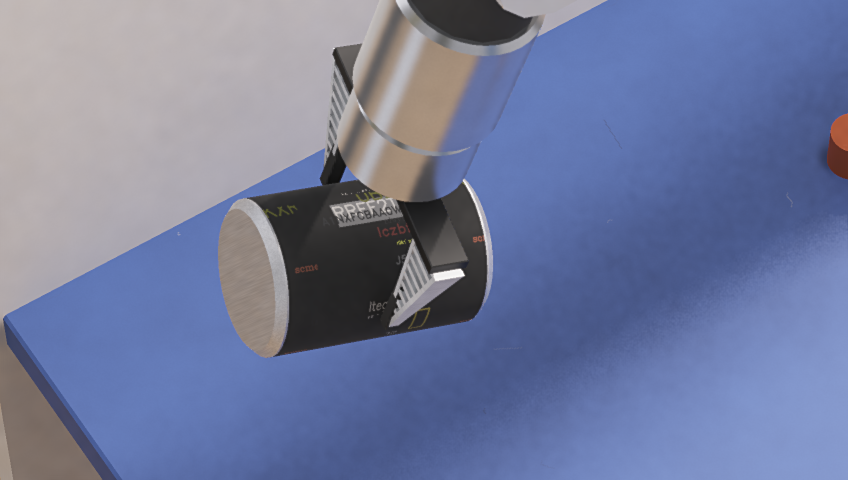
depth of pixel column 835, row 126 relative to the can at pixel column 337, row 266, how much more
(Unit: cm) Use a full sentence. Relative to the camera, pixel column 835, row 126 is deeper than the can at pixel column 337, row 266 by 43 centimeters.
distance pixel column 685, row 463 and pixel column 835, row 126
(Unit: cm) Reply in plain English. Straight-line distance, pixel column 685, row 463 to pixel column 835, row 126: 23 centimeters.
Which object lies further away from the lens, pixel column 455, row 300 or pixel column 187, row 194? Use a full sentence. Out of pixel column 455, row 300 and pixel column 187, row 194, the one further from the camera is pixel column 187, row 194.
